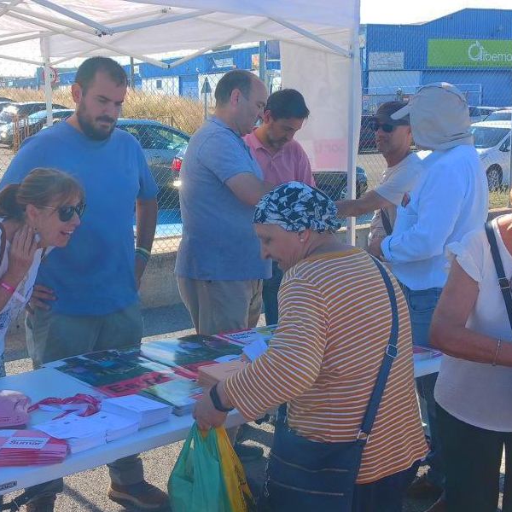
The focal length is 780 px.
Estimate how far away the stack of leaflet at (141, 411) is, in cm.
242.6
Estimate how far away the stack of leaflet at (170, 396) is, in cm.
262.7
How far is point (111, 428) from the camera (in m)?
2.326
